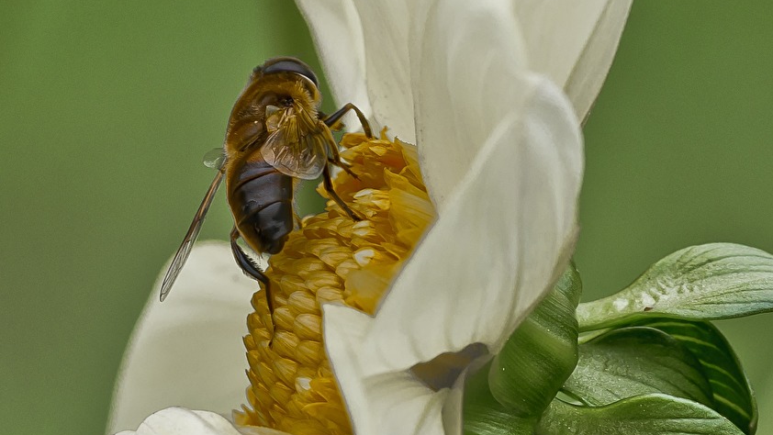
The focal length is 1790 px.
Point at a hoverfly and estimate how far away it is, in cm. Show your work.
Position in the image: (270, 161)
Edges: (162, 298), (311, 71)
Size in pixels = √((311 − 162)² + (298 − 71)²) = 272 px
True size ≈ 1.9 cm
Distance from the camera = focal length × true size / size in pixels = 1790 × 1.9 / 272 = 12.5 cm
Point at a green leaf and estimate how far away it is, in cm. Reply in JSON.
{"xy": [711, 288], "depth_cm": 11.5}
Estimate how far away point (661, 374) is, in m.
0.115
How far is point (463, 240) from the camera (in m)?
0.090
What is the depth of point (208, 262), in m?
0.136
